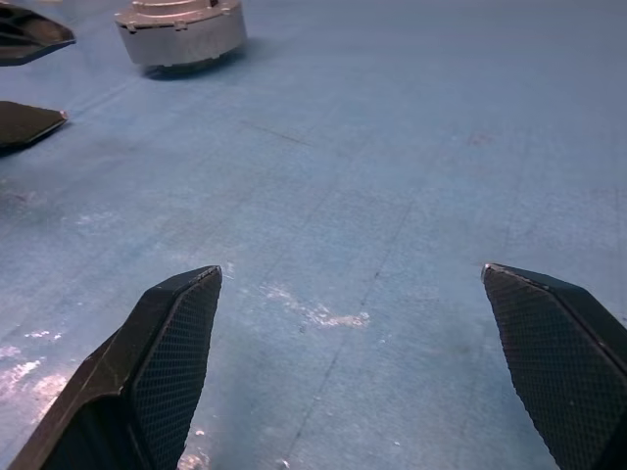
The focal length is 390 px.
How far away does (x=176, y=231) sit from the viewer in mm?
165

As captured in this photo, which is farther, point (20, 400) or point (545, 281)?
point (20, 400)

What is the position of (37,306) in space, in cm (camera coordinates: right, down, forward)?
(-9.9, 2.7, 14.1)

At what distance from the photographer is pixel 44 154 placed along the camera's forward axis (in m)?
0.224

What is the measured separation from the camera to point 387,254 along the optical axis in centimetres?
14.5

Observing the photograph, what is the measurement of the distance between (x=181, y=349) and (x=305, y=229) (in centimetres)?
9.1

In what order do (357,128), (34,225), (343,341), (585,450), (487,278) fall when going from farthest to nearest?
(357,128), (34,225), (343,341), (487,278), (585,450)

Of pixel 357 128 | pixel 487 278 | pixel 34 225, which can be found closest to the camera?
pixel 487 278

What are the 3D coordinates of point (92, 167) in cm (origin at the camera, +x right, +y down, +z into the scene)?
(-11.6, -3.5, 20.7)

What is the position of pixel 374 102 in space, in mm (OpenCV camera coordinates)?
(39, -78, 230)

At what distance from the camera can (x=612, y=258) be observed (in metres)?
0.133

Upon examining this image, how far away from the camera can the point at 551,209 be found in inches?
6.02

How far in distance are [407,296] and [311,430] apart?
53 mm

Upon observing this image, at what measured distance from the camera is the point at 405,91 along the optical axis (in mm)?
237

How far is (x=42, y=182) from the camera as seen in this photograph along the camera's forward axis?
0.202 metres

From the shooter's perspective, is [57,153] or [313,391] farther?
[57,153]

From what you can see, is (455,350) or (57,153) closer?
(455,350)

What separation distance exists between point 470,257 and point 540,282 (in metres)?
0.060

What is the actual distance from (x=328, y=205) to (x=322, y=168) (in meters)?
0.027

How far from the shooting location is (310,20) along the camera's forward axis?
36.7 centimetres

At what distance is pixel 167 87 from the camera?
27.8 centimetres

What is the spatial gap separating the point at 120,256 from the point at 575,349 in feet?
0.501

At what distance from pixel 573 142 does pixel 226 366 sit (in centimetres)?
18.5
